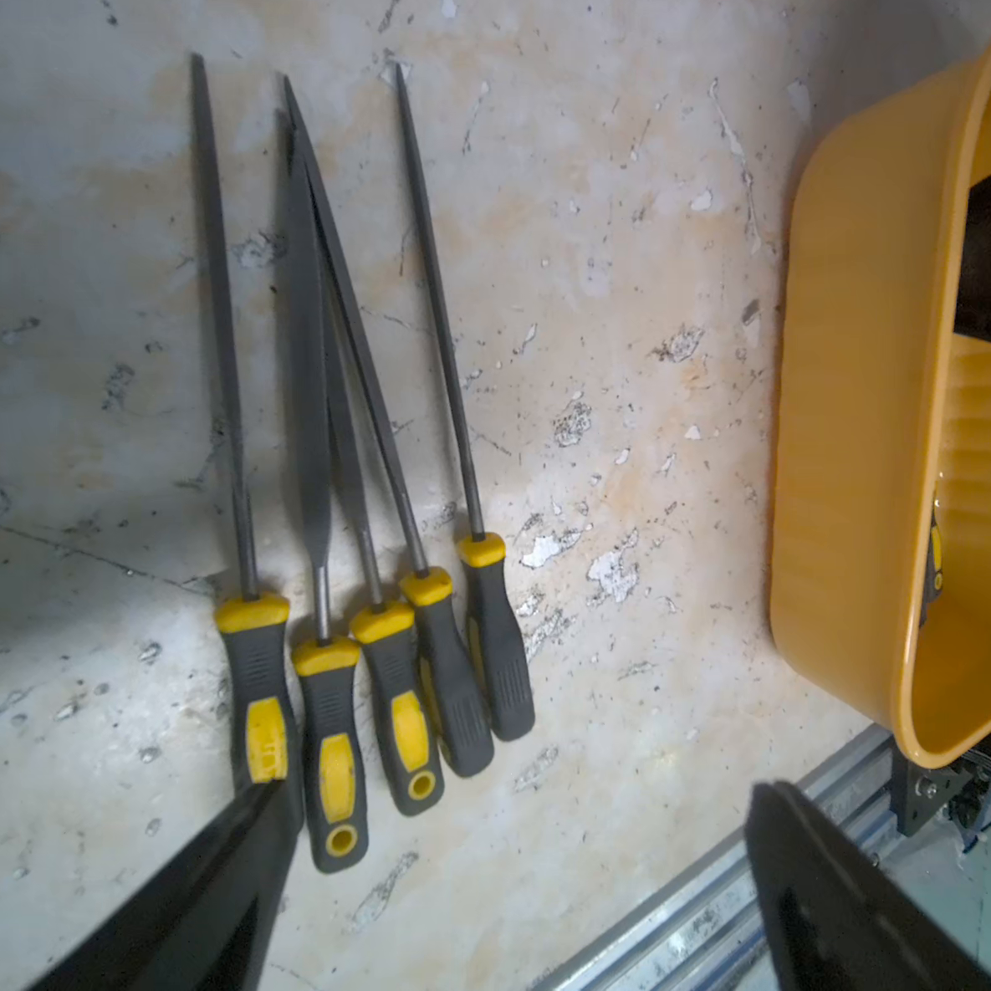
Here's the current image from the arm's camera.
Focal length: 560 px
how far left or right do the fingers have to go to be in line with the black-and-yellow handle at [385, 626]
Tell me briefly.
Looks like 4.0 cm left.

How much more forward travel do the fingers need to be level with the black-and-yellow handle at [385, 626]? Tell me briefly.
5.7 cm in the pointing direction.

